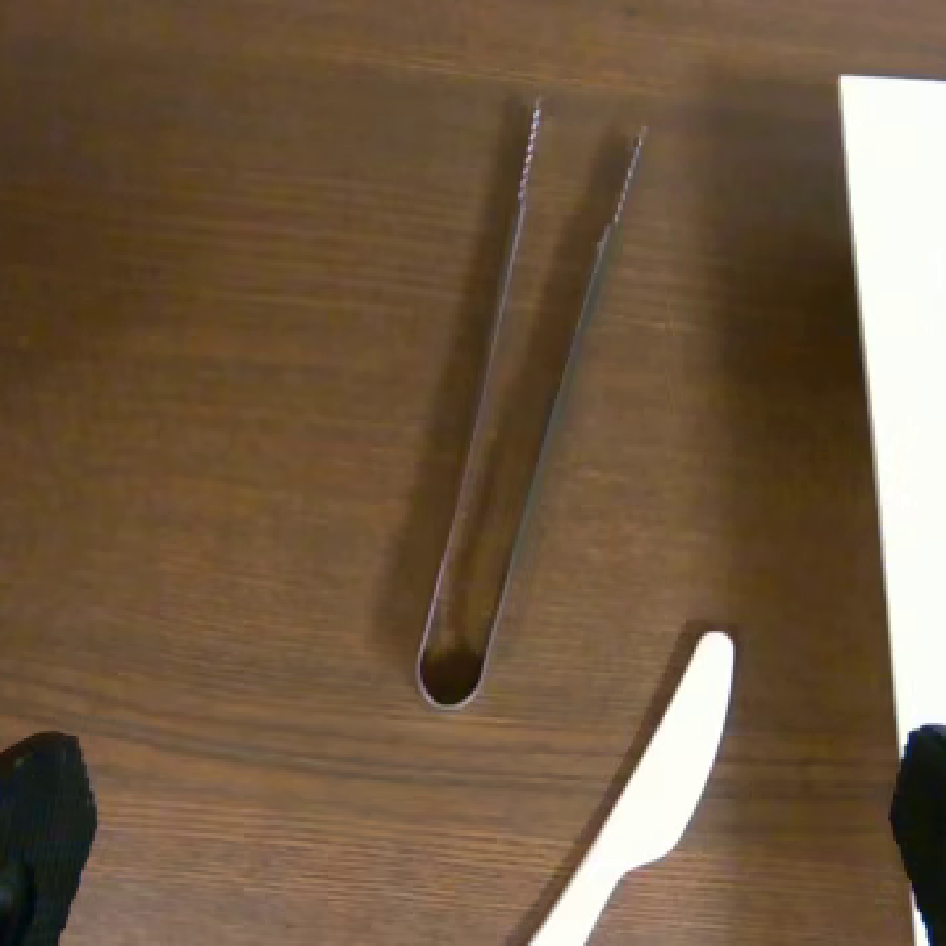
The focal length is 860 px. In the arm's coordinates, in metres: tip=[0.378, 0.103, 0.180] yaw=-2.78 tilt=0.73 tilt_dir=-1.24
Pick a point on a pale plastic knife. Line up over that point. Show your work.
Pale plastic knife: at (650, 813)
Spot straight below the gripper: (480, 736)
Gap right in the image: about 0.055 m
Gap up in the image: about -0.024 m
Image right, in the arm's axes = (cos(yaw), sin(yaw)) = (cos(-2.78), sin(-2.78)) = (-0.935, -0.354)
Image up, in the arm's axes = (-sin(yaw), cos(yaw)) = (0.354, -0.935)
Move = gap right * image right + gap up * image up = 0.055 * (-0.935, -0.354) + (-0.024) * (0.354, -0.935) = (-0.060, 0.003) m
New position = tip + move = (0.378, 0.103) + (-0.060, 0.003) = (0.318, 0.106) m
Distance to move = sqrt((-0.060)^2 + 0.003^2) = 0.060 m
Lined up to begin with (within 0.02 m)? 0.060 >= 0.02, so no
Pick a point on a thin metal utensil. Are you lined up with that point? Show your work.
Thin metal utensil: at (463, 681)
Spot straight below the gripper: (480, 736)
Gap right in the image: about -0.005 m
Gap up in the image: about 0.017 m
Image right, in the arm's axes = (cos(yaw), sin(yaw)) = (cos(-2.78), sin(-2.78)) = (-0.935, -0.354)
Image up, in the arm's axes = (-sin(yaw), cos(yaw)) = (0.354, -0.935)
Move = gap right * image right + gap up * image up = -0.005 * (-0.935, -0.354) + 0.017 * (0.354, -0.935) = (0.011, -0.014) m
New position = tip + move = (0.378, 0.103) + (0.011, -0.014) = (0.389, 0.089) m
Distance to move = sqrt(0.011^2 + (-0.014)^2) = 0.018 m
Lined up (within 0.02 m)? 0.018 < 0.02, so yes
